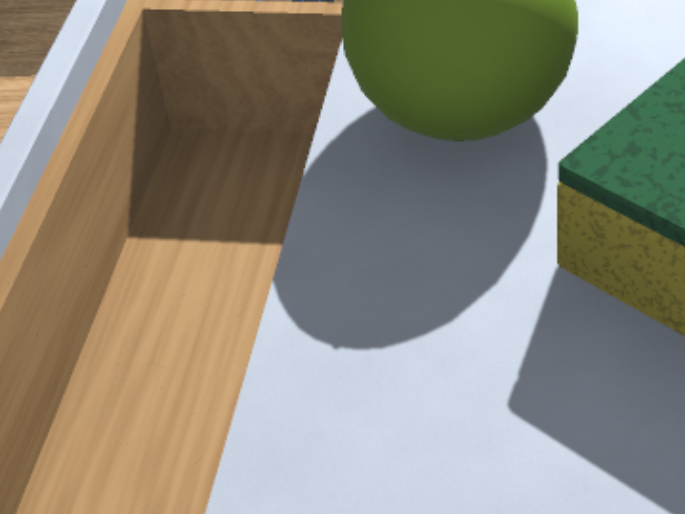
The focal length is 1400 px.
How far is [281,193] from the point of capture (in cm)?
57.6

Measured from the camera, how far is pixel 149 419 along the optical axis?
497mm

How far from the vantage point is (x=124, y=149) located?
55.9 cm

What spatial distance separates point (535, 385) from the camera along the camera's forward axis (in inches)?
14.54

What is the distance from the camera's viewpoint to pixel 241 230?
1.847ft
